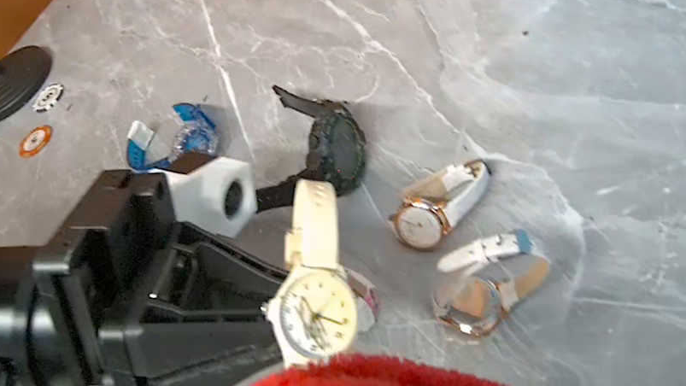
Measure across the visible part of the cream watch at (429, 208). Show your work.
True size ≈ 6.7 cm
Edges: (400, 240), (474, 160)
Apparent size = √((474 - 400)² + (240 - 160)²) = 109 px
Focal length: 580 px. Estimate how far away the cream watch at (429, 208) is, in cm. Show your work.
Depth = focal length × true size / apparent size = 580 × 6.7 / 109 = 35.7 cm
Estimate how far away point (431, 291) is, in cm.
33.1
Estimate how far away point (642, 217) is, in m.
0.307
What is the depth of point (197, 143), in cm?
46.0
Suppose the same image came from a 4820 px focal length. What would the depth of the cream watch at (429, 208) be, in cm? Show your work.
Depth = focal length × true size / apparent size = 4820 × 6.7 / 109 = 296.3 cm
